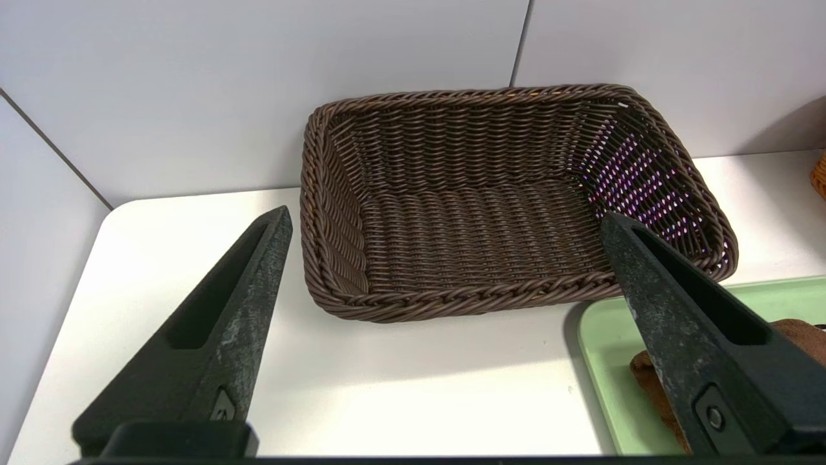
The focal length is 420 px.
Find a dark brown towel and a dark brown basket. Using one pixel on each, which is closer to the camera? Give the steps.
Dark brown towel: at (804, 334), depth ≈ 28.7 cm
Dark brown basket: at (463, 183), depth ≈ 41.8 cm
Depths: 28.7 < 41.8
Closer: dark brown towel
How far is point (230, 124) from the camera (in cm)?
36.3
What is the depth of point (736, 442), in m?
0.07
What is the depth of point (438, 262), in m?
0.37
